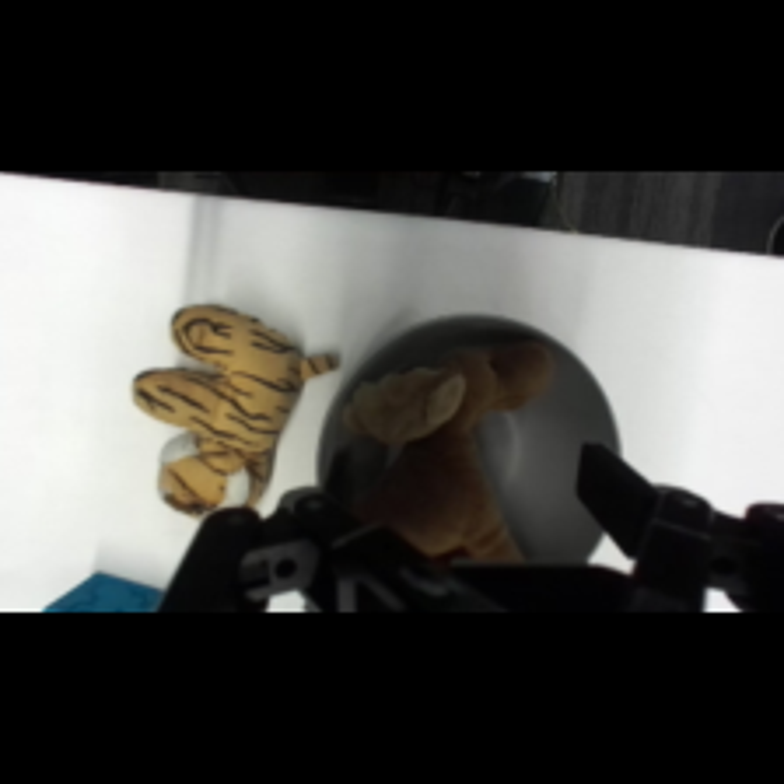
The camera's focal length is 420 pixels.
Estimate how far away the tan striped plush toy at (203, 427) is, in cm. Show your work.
Physical size ≈ 12.2 cm
Edge pixels: (165, 494), (265, 322)
Size in pixels = √((265 − 165)² + (494 − 322)²) = 199 px
Distance = focal length × physical size ÷ size in pixels = 420 × 12.2 ÷ 199 = 25.7 cm
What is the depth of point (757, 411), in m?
0.317
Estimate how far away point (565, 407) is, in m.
0.280
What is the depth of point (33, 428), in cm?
28.9
